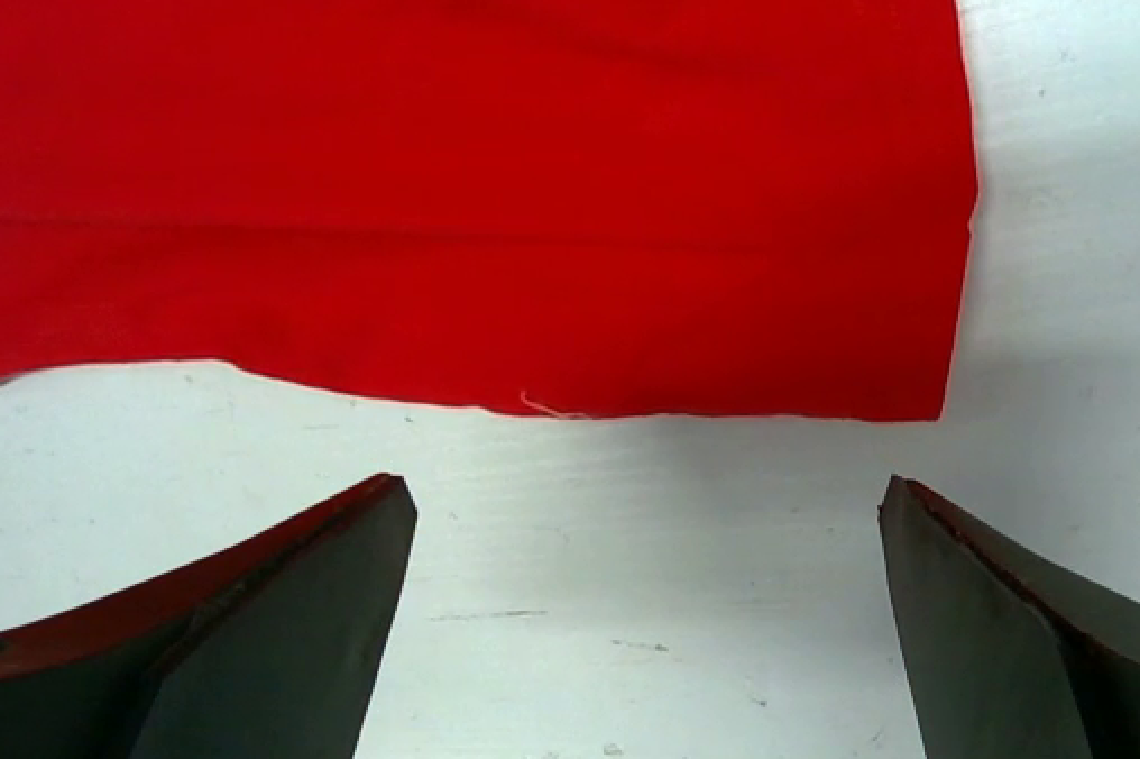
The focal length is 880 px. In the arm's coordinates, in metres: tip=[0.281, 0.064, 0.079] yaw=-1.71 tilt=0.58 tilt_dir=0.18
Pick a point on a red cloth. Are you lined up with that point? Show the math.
Red cloth: pixel (571, 129)
Spot straight below the gripper: (714, 375)
Offset right in the image ≈ -0.034 m
Offset up in the image ≈ 0.057 m
Image right, in the arm's axes = (cos(yaw), sin(yaw)) = (cos(-1.71), sin(-1.71)) = (-0.139, -0.990)
Image up, in the arm's axes = (-sin(yaw), cos(yaw)) = (0.990, -0.139)
Move = offset right × image right + offset up × image up = -0.034 × (-0.139, -0.990) + 0.057 × (0.990, -0.139) = (0.061, 0.026) m
Goal = tip + move = (0.281, 0.064) + (0.061, 0.026) = (0.342, 0.090) m
Length of the move = √(0.061² + 0.026²) = 0.066 m
Lined up (within 0.02 m)? 0.066 ≥ 0.02, so no
